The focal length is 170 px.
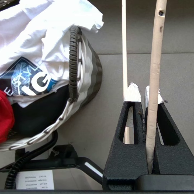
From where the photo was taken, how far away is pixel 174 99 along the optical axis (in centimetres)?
62.9

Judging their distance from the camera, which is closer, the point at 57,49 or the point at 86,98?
the point at 57,49

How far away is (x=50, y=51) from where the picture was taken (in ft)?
1.103

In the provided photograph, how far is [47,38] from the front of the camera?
1.125 ft

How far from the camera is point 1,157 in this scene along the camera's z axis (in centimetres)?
78.1

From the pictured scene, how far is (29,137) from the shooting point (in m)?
0.412

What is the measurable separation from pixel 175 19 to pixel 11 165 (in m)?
0.714

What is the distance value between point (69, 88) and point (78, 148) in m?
0.458

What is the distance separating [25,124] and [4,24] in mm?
206

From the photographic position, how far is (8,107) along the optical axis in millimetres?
380

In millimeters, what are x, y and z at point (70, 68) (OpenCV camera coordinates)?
(-40, -45, 285)

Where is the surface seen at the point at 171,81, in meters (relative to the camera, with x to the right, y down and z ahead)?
(0.282, -0.059, 0.630)

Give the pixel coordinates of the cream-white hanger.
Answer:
(154,67)

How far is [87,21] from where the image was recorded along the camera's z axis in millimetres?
328

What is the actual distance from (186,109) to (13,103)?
0.555 metres

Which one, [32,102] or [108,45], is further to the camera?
[108,45]

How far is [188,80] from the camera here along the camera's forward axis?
2.023 ft

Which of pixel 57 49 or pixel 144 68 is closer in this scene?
pixel 57 49
